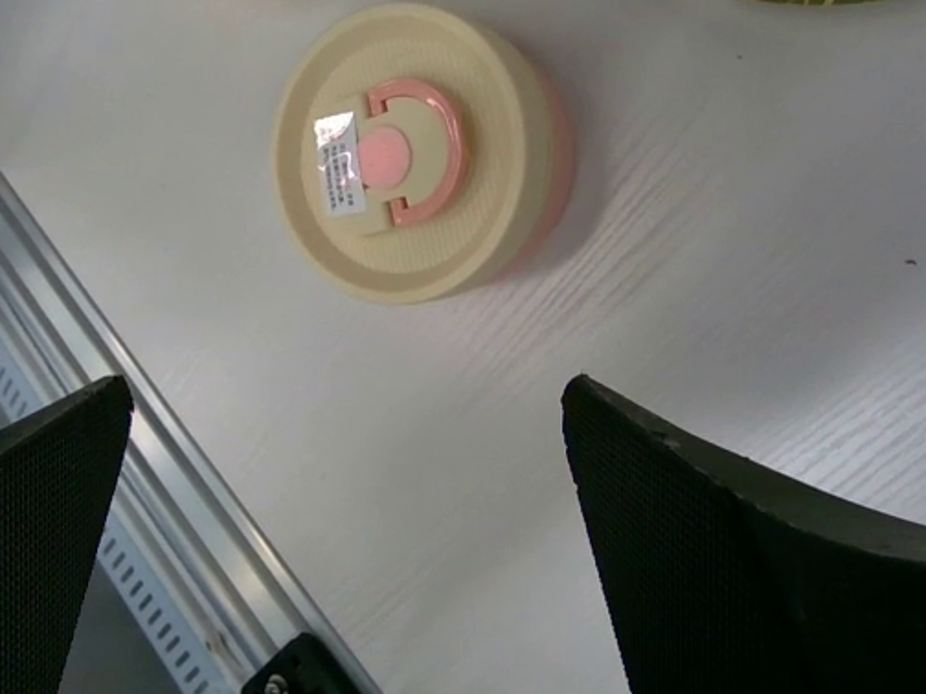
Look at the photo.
- What's the approach-axis offset to the pink container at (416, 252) from the fingertips?
- 11.3 cm.
- What direction, left or right, puts the gripper in line with the pink handle?
- Right.
- does the gripper need to shift right to line up with the pink container
Write 1 for yes and 0 for no.
- 1
- How big is the gap between the gripper tips and the small sticker?
- 15.7 cm.
- Ignoring left-right and up-down, how far ahead of the fingers along the gripper's pointing direction is the pink handle?
- 12.3 cm.
